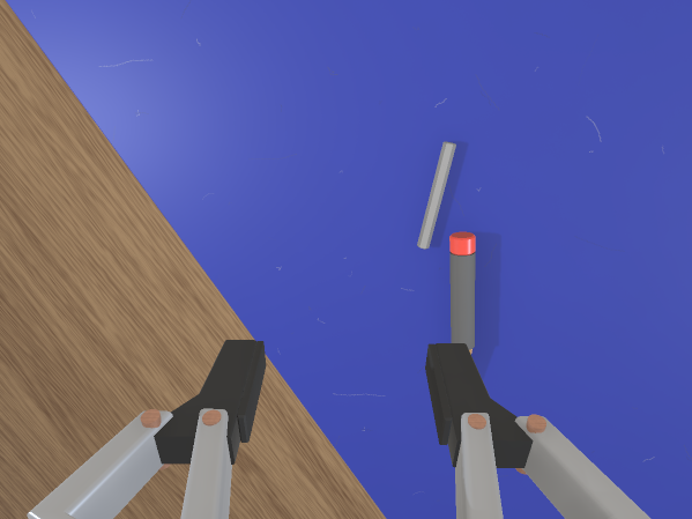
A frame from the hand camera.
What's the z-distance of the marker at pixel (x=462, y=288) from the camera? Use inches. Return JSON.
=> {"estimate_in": 11.8}
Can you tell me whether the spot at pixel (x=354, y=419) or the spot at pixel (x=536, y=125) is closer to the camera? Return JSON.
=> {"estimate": "spot at pixel (x=536, y=125)"}
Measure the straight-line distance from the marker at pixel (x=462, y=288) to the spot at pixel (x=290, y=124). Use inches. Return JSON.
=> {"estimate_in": 6.0}
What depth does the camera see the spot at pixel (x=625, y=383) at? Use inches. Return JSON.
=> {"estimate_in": 12.3}
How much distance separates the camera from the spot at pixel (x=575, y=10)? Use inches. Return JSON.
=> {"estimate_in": 9.8}
